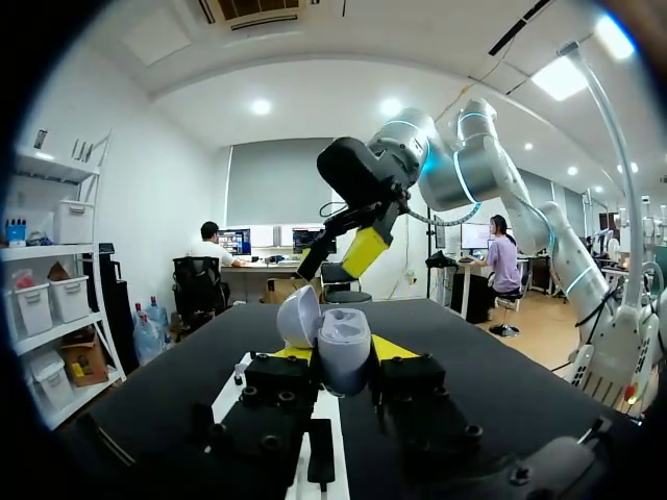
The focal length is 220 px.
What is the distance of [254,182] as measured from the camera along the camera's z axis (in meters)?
2.836

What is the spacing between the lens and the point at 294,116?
2206 millimetres

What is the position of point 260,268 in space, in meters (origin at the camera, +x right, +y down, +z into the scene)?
(-0.891, 0.150, 2.222)

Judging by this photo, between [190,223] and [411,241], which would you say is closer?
[190,223]

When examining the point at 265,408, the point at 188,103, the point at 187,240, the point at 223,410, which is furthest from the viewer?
the point at 187,240

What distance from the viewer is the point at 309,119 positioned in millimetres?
2309

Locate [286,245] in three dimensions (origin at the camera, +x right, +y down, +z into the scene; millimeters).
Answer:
(-779, -119, 2904)

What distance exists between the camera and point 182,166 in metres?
2.007

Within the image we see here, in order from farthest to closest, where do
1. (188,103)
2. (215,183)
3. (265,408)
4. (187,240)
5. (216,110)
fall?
(215,183) → (187,240) → (216,110) → (188,103) → (265,408)

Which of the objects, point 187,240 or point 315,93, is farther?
point 187,240

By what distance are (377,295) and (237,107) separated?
9.822ft

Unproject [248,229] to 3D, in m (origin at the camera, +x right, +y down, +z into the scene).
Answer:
(-1.198, -0.308, 2.577)

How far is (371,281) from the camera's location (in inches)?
118.19

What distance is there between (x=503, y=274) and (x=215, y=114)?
11.495 feet

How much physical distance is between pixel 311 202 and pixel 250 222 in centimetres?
89.7

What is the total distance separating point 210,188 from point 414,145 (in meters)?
3.316

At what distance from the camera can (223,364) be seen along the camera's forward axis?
301 millimetres

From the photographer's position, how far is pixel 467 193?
315 mm

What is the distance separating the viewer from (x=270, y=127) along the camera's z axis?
7.886ft

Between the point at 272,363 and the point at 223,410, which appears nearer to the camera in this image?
the point at 272,363

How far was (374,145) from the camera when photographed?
28.5 centimetres

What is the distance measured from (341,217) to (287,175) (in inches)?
113.69

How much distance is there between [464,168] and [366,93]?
6.928ft
